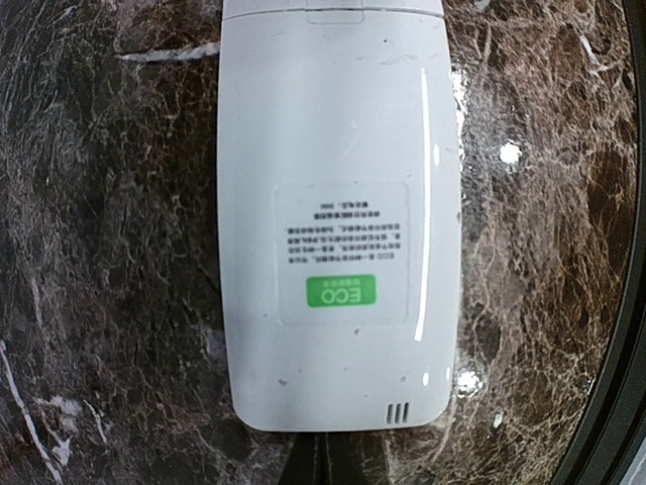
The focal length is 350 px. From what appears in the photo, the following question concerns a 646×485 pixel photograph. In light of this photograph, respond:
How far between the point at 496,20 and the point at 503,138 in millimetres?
40

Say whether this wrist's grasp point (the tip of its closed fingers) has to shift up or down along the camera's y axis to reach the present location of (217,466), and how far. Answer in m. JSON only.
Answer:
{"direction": "down", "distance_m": 0.021}

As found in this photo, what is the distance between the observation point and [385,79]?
0.225ft

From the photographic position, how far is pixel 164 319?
9.3 centimetres

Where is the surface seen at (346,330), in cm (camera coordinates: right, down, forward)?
(0.7, 1.9, 7.3)

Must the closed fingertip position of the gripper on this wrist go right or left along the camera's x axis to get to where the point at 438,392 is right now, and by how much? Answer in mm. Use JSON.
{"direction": "right", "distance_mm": 28}

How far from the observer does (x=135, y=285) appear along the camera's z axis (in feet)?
0.303

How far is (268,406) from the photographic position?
0.253ft

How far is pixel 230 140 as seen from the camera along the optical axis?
71 millimetres

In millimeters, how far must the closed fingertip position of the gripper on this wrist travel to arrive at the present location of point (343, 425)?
18

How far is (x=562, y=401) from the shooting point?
0.304ft

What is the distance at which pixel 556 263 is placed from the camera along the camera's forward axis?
89mm

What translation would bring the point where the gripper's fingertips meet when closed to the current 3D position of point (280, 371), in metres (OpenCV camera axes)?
(-0.010, -0.025, -0.017)

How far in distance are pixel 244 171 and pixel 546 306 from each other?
95 mm

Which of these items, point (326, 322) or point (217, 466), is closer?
point (326, 322)

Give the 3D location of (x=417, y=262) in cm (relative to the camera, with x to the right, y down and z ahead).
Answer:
(2.2, 0.4, 7.2)

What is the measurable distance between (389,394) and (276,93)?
0.073 metres

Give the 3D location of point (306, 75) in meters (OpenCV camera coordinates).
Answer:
(-0.002, -0.036, 0.069)

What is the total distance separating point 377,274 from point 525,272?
5.2 centimetres

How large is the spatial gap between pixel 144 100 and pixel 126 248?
4.4 centimetres

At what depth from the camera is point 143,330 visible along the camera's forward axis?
0.094 m

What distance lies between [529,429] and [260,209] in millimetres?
116

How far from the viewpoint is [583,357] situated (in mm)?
91

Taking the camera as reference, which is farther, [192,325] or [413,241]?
[192,325]
